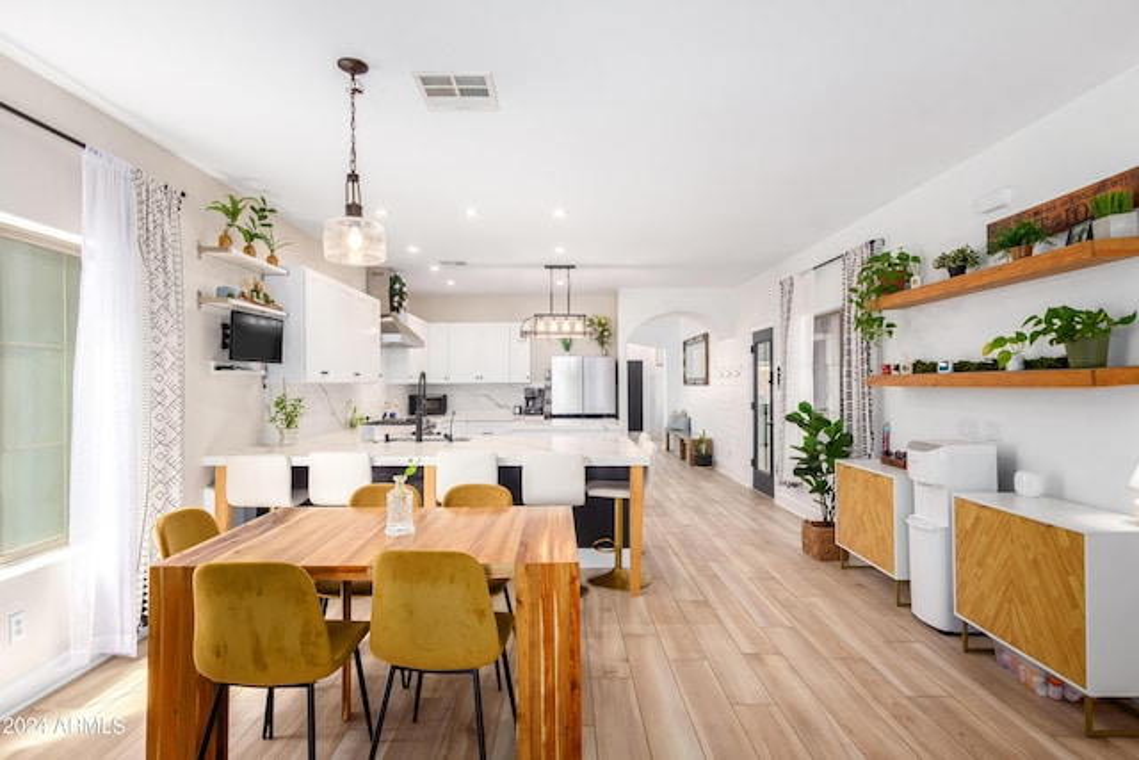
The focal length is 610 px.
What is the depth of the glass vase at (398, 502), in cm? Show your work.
Opposite edges: (399, 475), (398, 536)
Actual span ≈ 25.7 cm
Apparent span = sqrt((399 - 398)^2 + (536 - 475)^2) = 61 px
Distance = focal length * actual span / apparent span = 610 * 25.7 / 61 = 257.0 cm
